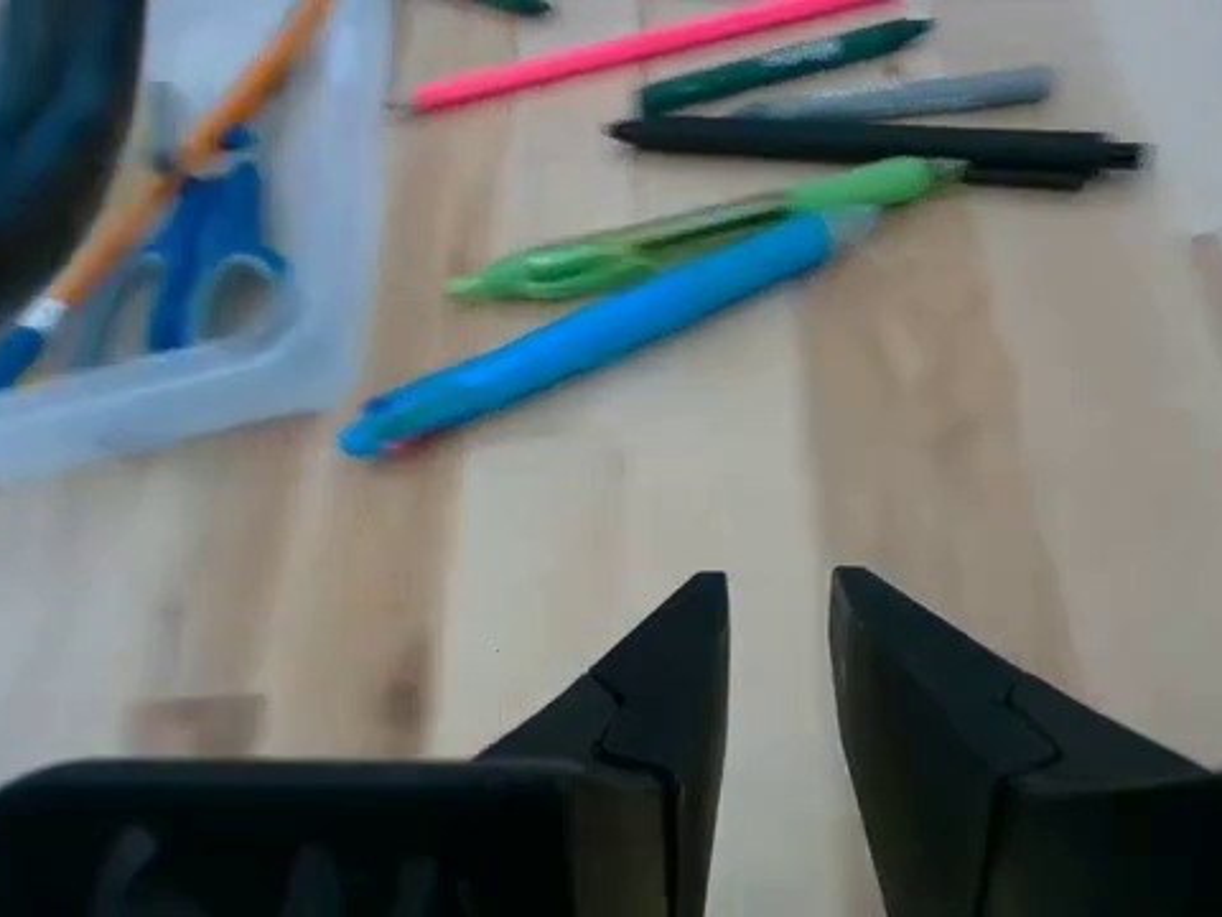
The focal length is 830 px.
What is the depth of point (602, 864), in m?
0.038
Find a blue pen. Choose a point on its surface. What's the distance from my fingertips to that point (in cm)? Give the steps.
Where the fingertips would meet: pixel (784, 612), depth ≈ 11.0 cm
Blue pen: pixel (660, 306), depth ≈ 20.4 cm
Forward = object depth - fingertip depth = 20.4 - 11.0 = 9.4 cm
Right of the fingertips ≈ -2.2 cm
Down from the fingertips ≈ -5.9 cm
Total distance = sqrt(forward^2 + right^2 + down^2) = sqrt(9.4^2 + (-2.2)^2 + (-5.9)^2) = 11.3 cm
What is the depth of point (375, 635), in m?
0.194
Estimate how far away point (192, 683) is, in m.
0.200
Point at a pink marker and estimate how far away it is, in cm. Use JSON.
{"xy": [490, 80], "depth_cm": 27.1}
